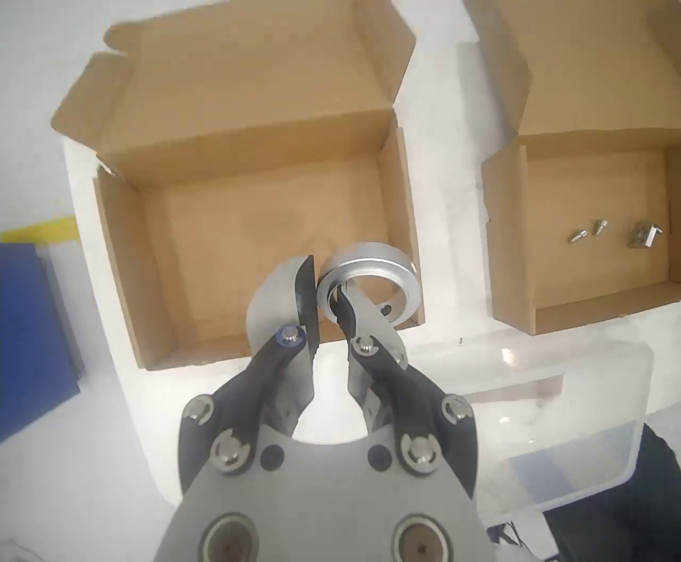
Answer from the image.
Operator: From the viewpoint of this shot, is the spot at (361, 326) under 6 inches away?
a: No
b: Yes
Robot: b
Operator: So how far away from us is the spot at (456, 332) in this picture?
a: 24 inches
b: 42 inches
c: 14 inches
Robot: c
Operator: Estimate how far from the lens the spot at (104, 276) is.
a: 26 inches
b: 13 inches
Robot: b
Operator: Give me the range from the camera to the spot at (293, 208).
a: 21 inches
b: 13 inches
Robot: b
